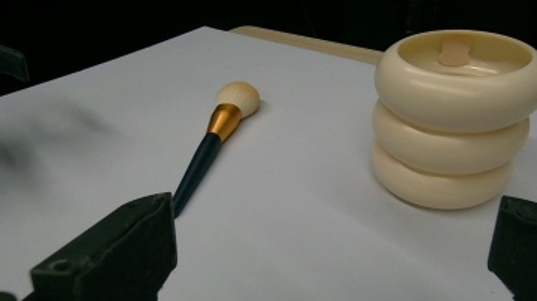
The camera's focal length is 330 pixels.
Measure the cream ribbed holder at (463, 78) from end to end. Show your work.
Actual span ≈ 12.9 cm
Endpoints: (453, 208), (465, 29)
Span in pixels = √((465 − 453)² + (208 − 29)²) = 179 px
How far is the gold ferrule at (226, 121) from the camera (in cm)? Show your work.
Actual span ≈ 2.7 cm
Endpoints: (212, 113), (235, 127)
Span in pixels = √((235 − 212)² + (127 − 113)²) = 27 px
Distance from the camera = focal length × actual span / span in pixels = 330 × 2.7 / 27 = 33.0 cm
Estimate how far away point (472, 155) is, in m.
0.195
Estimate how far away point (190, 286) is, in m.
0.205
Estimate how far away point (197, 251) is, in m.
0.225
